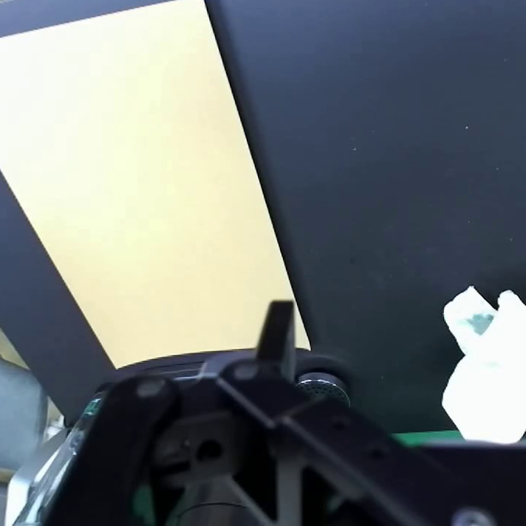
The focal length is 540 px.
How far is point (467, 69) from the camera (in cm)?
53.4
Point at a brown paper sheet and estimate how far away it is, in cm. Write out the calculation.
Location: (123, 185)
Endpoints: (68, 23), (169, 354)
Apparent span = sqrt((169 - 68)^2 + (354 - 23)^2) = 346 px
Actual span: about 45.0 cm
Distance = focal length * actual span / apparent span = 540 * 45.0 / 346 = 70.2 cm
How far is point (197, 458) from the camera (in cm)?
11.4
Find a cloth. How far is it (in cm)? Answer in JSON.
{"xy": [505, 374], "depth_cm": 56.3}
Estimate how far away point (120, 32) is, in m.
0.54
